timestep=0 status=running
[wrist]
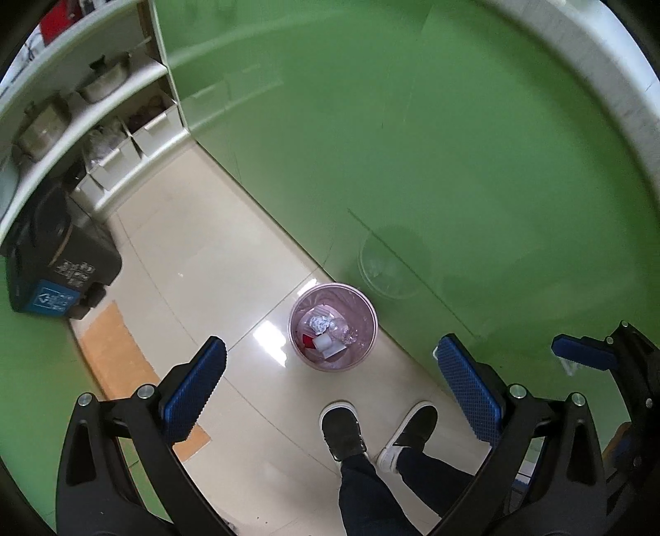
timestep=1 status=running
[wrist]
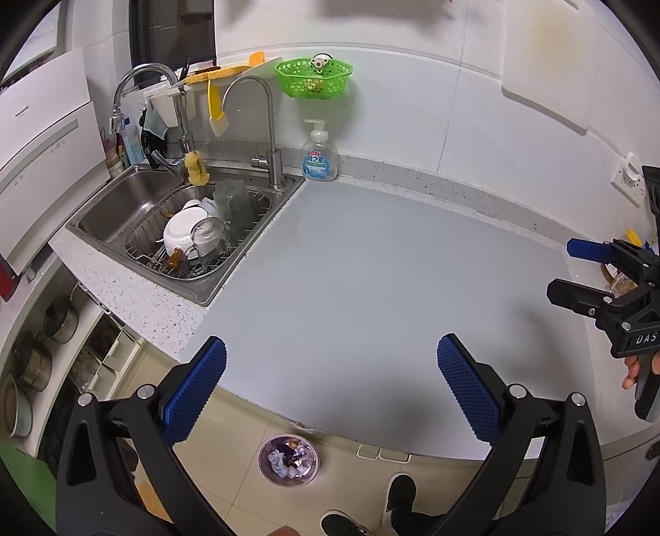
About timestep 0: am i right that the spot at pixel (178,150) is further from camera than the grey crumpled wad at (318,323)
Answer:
Yep.
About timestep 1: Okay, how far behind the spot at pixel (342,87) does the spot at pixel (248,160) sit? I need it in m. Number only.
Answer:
0.254
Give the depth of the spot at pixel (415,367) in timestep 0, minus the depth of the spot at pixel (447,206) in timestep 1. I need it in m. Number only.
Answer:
0.181
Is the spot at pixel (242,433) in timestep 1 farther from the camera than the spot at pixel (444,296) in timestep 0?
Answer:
Yep.
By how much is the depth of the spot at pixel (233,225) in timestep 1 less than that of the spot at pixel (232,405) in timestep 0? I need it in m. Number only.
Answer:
0.107
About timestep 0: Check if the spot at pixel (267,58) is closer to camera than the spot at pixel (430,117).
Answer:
Nope.
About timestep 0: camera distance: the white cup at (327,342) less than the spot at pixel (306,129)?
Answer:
Nope.
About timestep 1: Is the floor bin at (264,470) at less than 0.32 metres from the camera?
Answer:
Nope.
